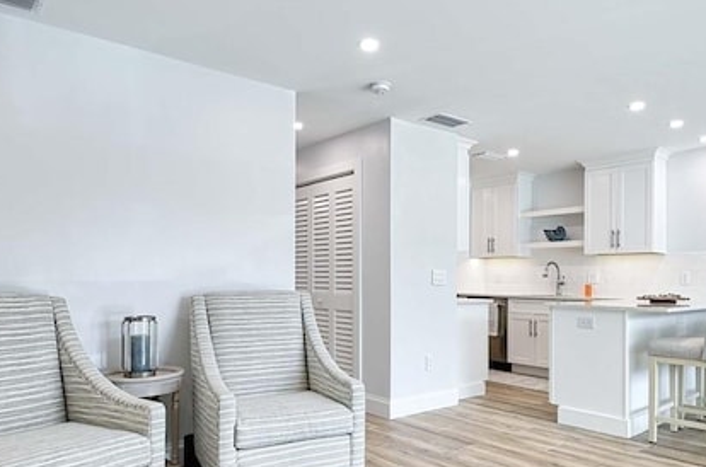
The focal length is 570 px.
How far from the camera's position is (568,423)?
4.08 m

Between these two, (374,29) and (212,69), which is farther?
(212,69)

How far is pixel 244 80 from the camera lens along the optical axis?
3773 millimetres

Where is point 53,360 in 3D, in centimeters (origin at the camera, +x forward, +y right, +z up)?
(259, -134, -57)

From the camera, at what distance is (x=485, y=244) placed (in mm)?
7250

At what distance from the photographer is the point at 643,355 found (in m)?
3.96

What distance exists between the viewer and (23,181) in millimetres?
2971

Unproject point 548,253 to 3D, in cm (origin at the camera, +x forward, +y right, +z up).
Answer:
(694, 243, -25)

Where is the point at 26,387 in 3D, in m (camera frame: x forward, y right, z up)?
(2.46, -1.39, -0.66)

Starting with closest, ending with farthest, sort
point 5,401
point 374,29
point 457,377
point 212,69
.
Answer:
point 5,401, point 374,29, point 212,69, point 457,377

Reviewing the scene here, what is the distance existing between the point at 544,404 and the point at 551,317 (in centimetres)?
104

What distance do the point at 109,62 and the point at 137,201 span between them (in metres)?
0.77

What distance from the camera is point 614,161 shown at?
5.87 meters

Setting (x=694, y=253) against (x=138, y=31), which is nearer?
(x=138, y=31)

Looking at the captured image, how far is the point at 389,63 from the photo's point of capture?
11.4 feet

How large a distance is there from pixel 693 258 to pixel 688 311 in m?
1.75

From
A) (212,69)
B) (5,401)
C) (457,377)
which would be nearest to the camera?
(5,401)

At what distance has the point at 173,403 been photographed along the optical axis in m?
2.93

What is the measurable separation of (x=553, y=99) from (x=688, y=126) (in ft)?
4.92

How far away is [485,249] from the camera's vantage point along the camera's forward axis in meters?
7.24

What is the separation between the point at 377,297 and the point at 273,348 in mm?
1507

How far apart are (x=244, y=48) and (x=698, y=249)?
468 cm

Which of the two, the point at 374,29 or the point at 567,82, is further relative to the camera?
the point at 567,82
